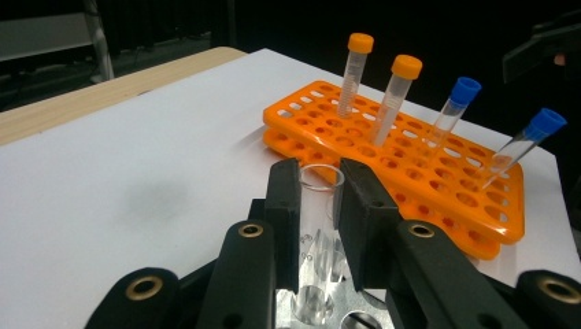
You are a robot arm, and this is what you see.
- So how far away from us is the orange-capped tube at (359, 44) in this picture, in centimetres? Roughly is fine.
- 26 cm from the camera.
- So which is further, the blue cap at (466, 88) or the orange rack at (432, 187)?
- I think the orange rack.
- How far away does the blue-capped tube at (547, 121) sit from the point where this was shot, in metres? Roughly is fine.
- It's about 0.20 m away.
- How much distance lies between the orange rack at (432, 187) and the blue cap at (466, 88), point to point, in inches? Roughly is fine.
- Just about 3 in.
